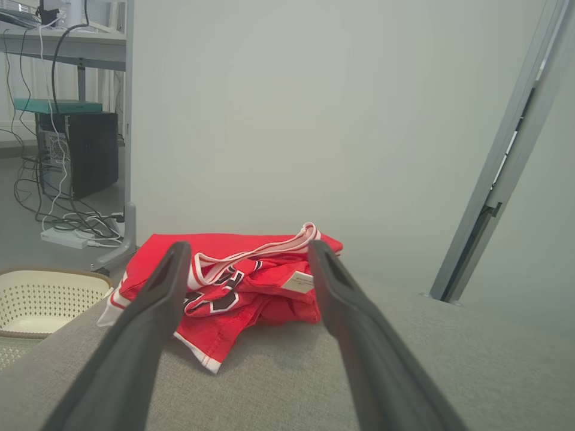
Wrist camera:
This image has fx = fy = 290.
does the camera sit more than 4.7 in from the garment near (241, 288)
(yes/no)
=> Yes
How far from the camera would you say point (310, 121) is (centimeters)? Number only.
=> 75.3
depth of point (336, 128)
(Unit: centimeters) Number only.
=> 74.1
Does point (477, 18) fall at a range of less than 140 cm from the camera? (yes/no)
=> Yes
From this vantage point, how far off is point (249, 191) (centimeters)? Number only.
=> 85.3
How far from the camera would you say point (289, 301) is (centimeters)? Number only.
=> 29.2
